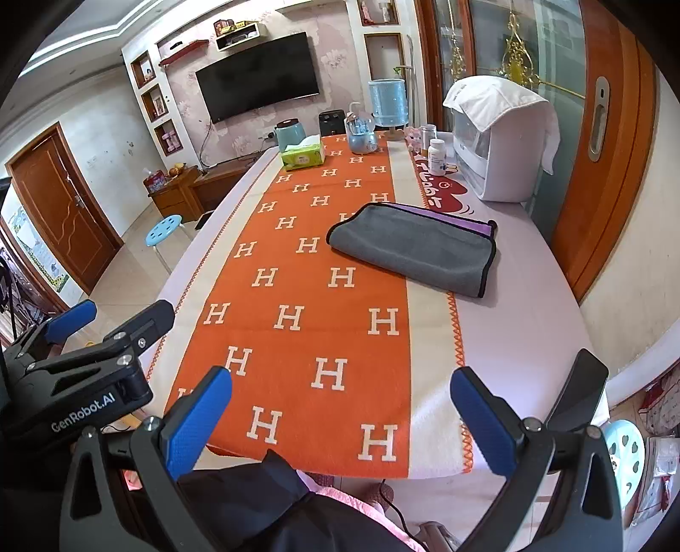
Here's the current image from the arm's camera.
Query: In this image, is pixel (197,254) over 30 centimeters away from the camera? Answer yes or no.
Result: Yes
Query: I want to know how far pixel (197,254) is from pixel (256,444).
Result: Straight line: 48.9 centimeters.
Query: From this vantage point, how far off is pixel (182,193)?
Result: I'd say 210.4 centimeters.
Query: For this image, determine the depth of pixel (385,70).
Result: It's about 155.9 centimeters away.
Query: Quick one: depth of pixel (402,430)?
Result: Around 27.2 centimeters.
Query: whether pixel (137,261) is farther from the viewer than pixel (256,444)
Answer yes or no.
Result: Yes
